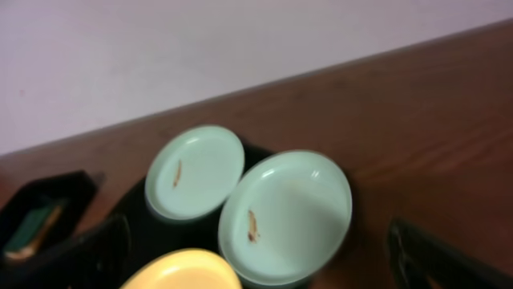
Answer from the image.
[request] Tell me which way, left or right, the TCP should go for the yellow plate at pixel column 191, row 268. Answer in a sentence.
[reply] To center on the yellow plate at pixel column 191, row 268, the arm must translate left.
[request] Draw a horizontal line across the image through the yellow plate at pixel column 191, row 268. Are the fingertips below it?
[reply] Nope.
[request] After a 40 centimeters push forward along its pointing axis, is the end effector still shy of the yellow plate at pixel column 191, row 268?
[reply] nope
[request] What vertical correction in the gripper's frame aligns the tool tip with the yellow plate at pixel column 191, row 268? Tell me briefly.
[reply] Shift 22.4 centimeters down.
